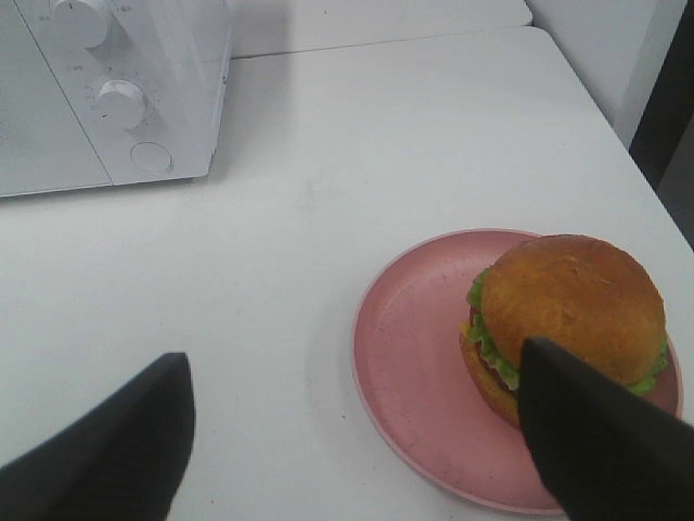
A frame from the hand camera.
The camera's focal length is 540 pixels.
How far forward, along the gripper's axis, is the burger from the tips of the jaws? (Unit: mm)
138 mm.

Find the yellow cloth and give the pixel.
I can't find the yellow cloth in this picture.

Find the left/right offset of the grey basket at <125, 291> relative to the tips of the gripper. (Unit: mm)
I can't see the grey basket here.

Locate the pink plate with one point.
<413, 369>

